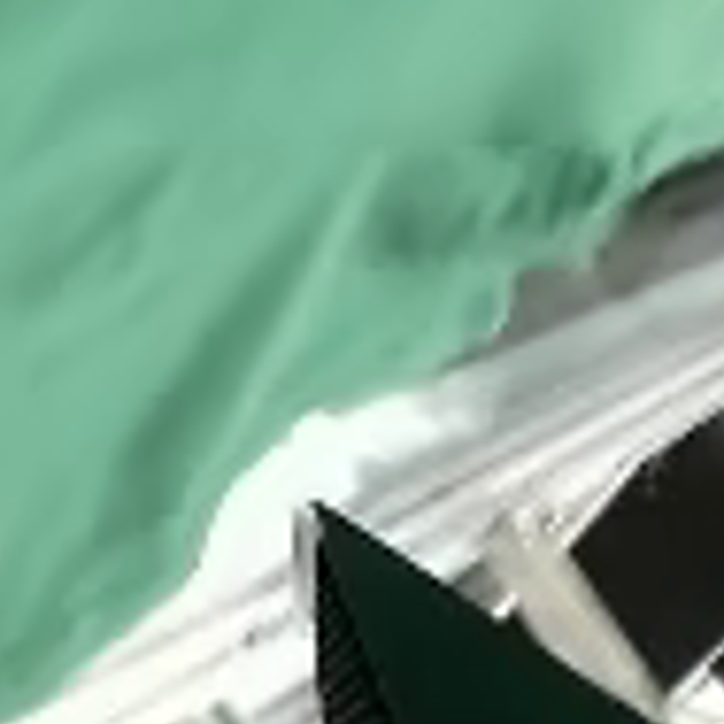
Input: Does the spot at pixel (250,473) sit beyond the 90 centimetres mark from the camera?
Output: nope
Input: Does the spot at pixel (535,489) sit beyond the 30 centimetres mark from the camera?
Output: yep
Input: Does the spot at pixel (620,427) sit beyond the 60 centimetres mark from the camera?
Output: yep
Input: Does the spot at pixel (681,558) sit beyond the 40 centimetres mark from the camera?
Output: yep
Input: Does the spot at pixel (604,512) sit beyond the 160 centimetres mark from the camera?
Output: nope
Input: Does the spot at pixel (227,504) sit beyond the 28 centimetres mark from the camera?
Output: yep
